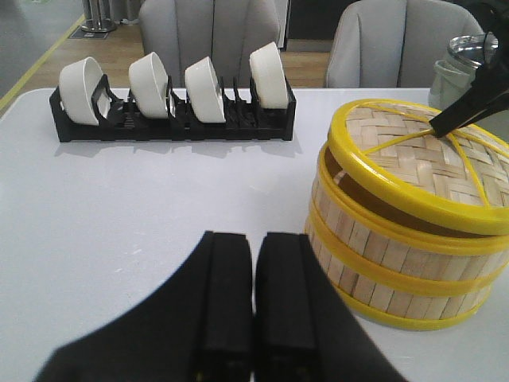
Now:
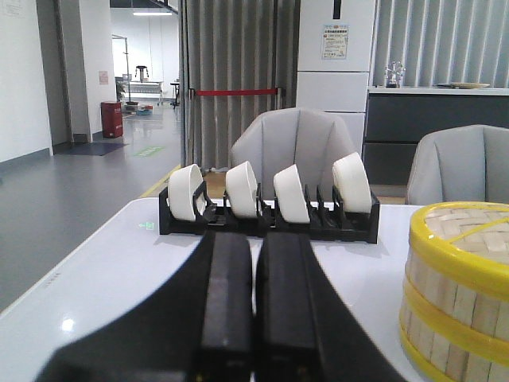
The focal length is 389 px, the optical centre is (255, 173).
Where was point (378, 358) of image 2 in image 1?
on the gripper
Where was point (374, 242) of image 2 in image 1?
[290, 139]
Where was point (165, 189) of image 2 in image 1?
[56, 89]
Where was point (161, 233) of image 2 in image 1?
[61, 141]
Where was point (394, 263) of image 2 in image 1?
[306, 162]
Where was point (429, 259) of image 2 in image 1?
[332, 194]
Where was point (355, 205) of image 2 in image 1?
[271, 102]
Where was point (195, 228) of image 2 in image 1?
[100, 133]
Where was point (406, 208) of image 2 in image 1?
[323, 94]
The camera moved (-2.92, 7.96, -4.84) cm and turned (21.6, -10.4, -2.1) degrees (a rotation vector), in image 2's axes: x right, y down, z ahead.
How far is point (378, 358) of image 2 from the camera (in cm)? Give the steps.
In image 1: it moves with the camera, so can't triangulate
Depth ≈ 7.0 cm
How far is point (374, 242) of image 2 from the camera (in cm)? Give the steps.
In image 1: (290, 139)
Lens distortion: small
Corrected for the turn = (290, 139) rotated by (-21.6, 10.4, 2.1) degrees = (366, 294)
Parallax in y = 294 - 242 = 52 px
Pixels from centre = 294 - 173 = 121 px
Depth = (focal length · move down - pixels from centre · move ahead) / parallax = (389 · 7.96 - 121 · (-4.84)) / 52 = (3096.44 - (-585.64)) / 52 = 3682.08 / 52 = 70.8 cm
